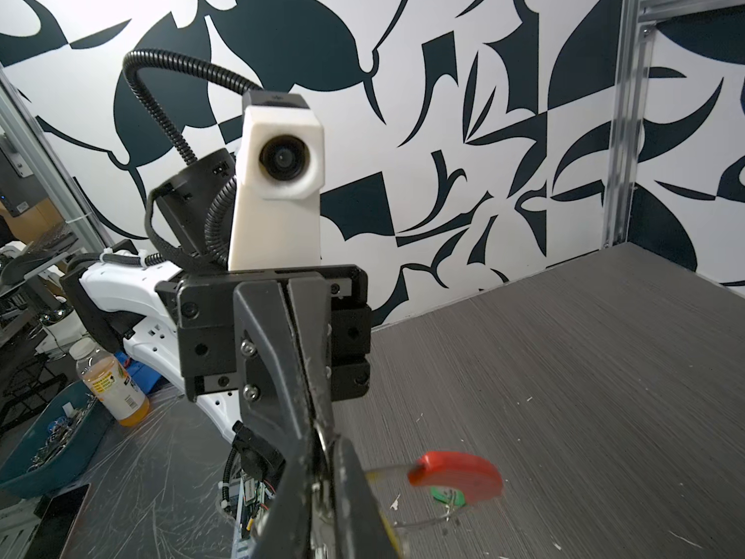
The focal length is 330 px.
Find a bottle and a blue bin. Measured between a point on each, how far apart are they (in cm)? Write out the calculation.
Bottle: pixel (102, 373), depth ≈ 65.9 cm
Blue bin: pixel (55, 474), depth ≈ 60.4 cm
Offset in the image plane ≈ 16.3 cm
Depth offset = 65.9 − 60.4 = 5.5 cm
Distance = √(offset in the image plane² + depth offset²) = √(16.3² + 5.5²) = 17.2 cm
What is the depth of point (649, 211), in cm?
67.0
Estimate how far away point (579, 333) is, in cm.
56.3
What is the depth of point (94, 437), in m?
0.680
